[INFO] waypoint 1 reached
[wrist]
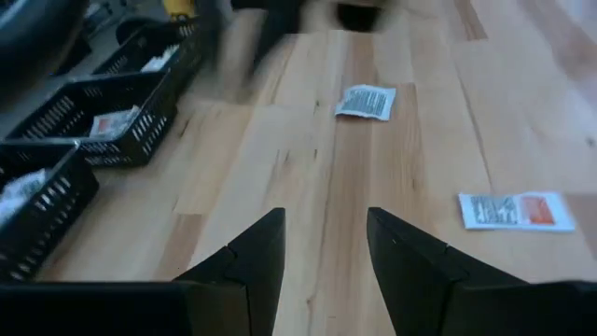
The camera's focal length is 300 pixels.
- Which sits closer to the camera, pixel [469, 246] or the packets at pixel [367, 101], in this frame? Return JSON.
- {"estimate": "pixel [469, 246]"}
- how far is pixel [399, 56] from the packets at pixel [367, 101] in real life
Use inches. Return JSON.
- {"estimate_in": 4.0}
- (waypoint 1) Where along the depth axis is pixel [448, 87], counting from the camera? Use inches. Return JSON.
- {"estimate_in": 12.2}
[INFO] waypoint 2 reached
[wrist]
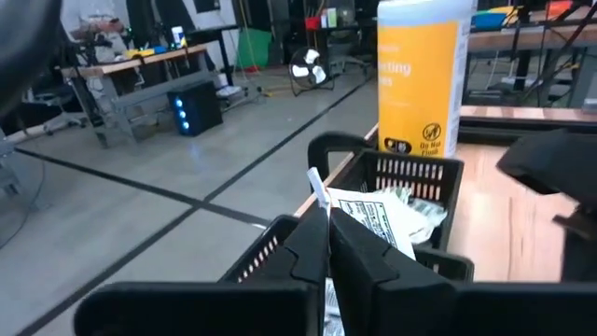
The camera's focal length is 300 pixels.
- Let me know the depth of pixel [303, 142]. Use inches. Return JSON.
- {"estimate_in": 104.1}
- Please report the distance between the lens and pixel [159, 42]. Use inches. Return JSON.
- {"estimate_in": 124.0}
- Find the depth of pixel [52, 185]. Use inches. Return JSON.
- {"estimate_in": 95.7}
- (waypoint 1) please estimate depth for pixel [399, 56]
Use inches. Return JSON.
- {"estimate_in": 14.4}
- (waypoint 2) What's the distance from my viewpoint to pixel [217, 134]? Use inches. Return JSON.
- {"estimate_in": 121.6}
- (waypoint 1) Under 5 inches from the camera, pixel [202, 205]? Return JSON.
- {"estimate": false}
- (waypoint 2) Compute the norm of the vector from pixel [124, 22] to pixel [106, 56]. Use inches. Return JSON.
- {"estimate_in": 24.2}
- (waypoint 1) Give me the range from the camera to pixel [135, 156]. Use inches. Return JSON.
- {"estimate_in": 12.0}
